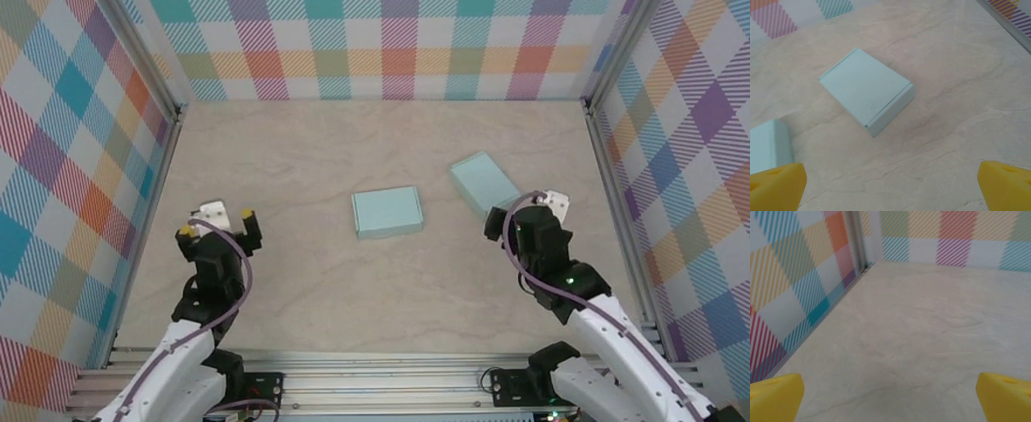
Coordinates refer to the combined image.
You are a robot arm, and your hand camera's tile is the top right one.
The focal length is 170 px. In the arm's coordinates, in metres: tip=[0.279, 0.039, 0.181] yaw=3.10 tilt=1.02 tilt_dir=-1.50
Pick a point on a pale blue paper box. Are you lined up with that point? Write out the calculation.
Pale blue paper box: pixel (865, 89)
Going straight down, the gripper lands at: (914, 195)
Error right in the picture ≈ -0.065 m
Error up in the picture ≈ 0.157 m
Picture right, in the arm's axes = (cos(yaw), sin(yaw)) = (cos(3.10), sin(3.10)) = (-0.999, 0.042)
Picture up, in the arm's axes = (-sin(yaw), cos(yaw)) = (-0.042, -0.999)
Move = error right × picture right + error up × picture up = -0.065 × (-0.999, 0.042) + 0.157 × (-0.042, -0.999) = (0.058, -0.160) m
New position = tip + move = (0.279, 0.039) + (0.058, -0.160) = (0.337, -0.121) m
Distance to move = √(0.058² + (-0.160)²) = 0.170 m
Lined up (within 0.02 m)? 0.170 ≥ 0.02, so no
